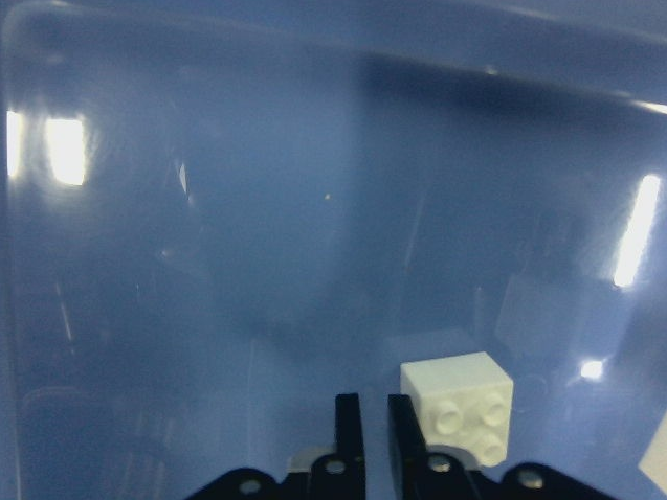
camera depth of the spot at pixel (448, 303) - 6 in
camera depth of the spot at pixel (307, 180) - 6 in
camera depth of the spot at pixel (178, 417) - 6 in
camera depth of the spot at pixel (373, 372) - 7 in
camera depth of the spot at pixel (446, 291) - 6 in
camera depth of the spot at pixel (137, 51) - 5 in
